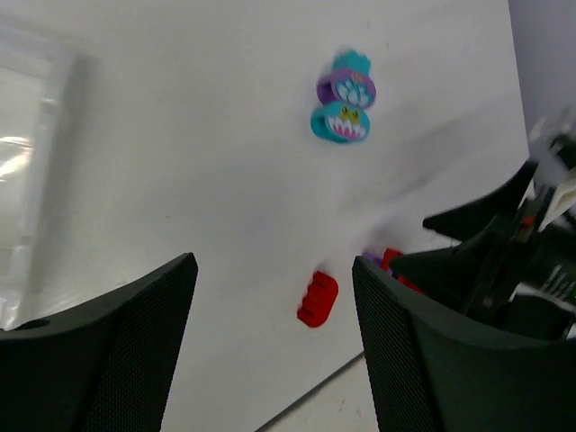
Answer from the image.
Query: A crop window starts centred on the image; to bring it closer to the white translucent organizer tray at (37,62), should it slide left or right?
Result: left
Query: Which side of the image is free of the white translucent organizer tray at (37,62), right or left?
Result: right
